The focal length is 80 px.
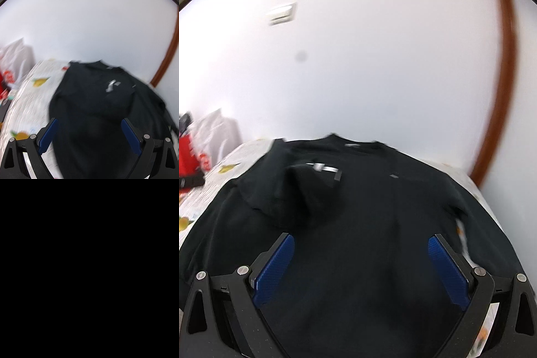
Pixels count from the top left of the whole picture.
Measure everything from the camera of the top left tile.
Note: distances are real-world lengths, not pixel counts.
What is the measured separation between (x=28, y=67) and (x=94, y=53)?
1.349 ft

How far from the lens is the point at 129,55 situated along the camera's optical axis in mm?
495

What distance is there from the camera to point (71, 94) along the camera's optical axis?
26.3 centimetres

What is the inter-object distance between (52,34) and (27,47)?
0.18 meters

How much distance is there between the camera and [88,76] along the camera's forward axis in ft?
1.19

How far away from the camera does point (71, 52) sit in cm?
45.4

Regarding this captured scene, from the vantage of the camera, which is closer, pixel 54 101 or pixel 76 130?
pixel 76 130

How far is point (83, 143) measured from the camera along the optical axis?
0.17 meters

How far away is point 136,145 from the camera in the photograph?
0.193 feet

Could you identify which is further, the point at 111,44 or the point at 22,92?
the point at 111,44

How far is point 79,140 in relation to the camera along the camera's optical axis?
17.4 cm

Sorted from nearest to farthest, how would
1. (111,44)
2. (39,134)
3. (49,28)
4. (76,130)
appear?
(39,134) < (76,130) < (49,28) < (111,44)

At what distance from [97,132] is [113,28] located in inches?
19.73

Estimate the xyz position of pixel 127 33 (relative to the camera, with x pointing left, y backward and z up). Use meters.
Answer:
(-0.230, -0.391, 0.343)

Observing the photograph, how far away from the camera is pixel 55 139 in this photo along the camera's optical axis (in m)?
0.16

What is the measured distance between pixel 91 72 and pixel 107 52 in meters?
0.19

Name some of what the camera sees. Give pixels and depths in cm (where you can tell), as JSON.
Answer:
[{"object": "table", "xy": [26, 99], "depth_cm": 22.0}, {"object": "white plastic bag", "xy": [18, 57]}]

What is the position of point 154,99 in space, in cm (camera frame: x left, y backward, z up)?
(-38.2, -39.2, -5.5)
